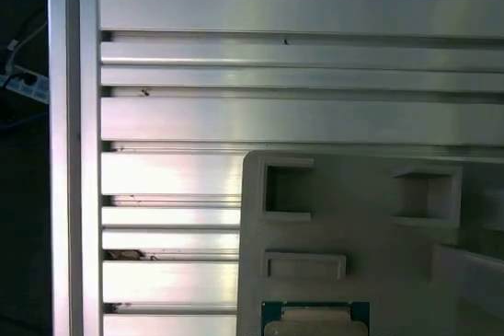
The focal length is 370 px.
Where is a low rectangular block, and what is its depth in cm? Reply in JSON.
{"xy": [305, 266], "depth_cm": 25.1}
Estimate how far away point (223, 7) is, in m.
0.261
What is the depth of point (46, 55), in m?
1.049
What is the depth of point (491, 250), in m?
0.266
